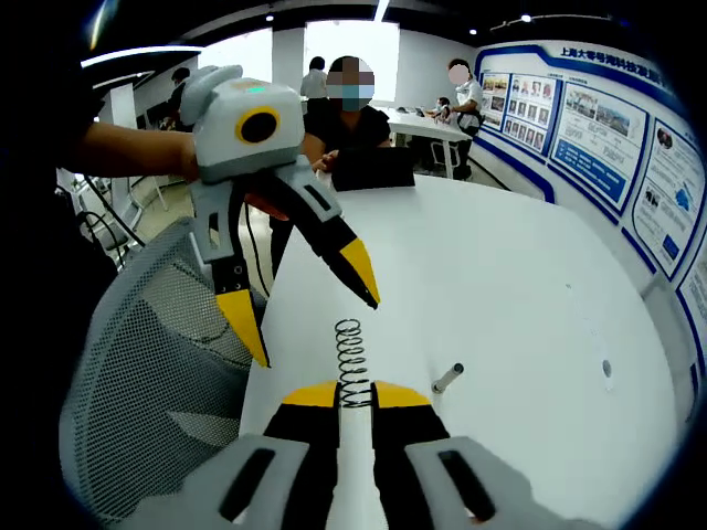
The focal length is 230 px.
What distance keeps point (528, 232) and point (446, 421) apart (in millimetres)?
544

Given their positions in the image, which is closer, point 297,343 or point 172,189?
point 297,343

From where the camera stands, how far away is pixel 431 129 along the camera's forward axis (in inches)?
66.58

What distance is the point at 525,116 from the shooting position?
1.95 m

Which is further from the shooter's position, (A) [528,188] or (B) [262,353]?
(A) [528,188]

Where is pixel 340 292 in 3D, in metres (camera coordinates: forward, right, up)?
(0.331, -0.024, -0.026)

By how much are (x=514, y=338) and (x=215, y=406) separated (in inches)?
16.33

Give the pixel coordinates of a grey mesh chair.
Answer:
(144,364)

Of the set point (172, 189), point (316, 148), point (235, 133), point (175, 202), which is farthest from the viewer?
point (172, 189)

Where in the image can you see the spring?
(352, 364)

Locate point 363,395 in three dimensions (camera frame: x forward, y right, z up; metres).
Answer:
(0.226, 0.007, -0.131)

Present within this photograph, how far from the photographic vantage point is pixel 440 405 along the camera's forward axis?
218mm

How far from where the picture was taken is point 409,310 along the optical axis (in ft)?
1.02

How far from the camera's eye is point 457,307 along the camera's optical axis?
1.047ft

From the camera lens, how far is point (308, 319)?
29.5 cm

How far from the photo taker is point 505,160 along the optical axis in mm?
2670

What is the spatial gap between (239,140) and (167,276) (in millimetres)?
176

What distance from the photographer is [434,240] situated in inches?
17.12

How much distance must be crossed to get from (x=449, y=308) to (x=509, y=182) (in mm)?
3415
